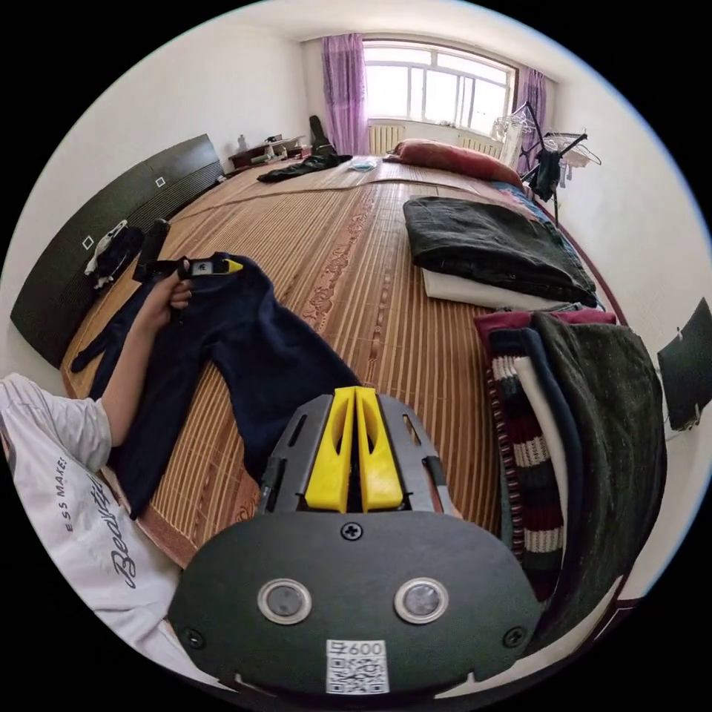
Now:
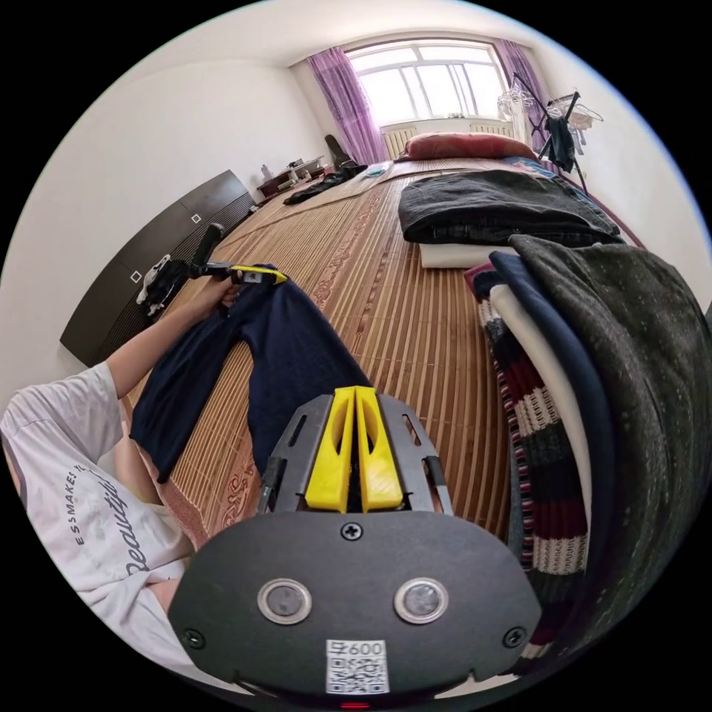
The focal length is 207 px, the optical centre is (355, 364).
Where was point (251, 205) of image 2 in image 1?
[219, 175]
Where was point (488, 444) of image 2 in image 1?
[483, 465]
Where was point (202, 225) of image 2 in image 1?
[165, 190]
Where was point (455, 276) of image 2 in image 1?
[455, 308]
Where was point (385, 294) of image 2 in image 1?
[393, 319]
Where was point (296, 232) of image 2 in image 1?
[275, 217]
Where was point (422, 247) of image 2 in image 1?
[427, 273]
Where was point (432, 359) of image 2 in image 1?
[440, 393]
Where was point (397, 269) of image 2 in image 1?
[402, 291]
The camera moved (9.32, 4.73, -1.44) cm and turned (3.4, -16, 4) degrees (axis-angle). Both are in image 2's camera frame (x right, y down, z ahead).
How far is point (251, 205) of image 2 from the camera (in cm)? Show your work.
Same point in image 1: (219, 175)
Lens distortion: too large to triangulate
Estimated depth: about 188.5 cm
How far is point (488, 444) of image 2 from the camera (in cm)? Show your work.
Same point in image 1: (483, 465)
Lens distortion: too large to triangulate
Estimated depth: about 16.7 cm
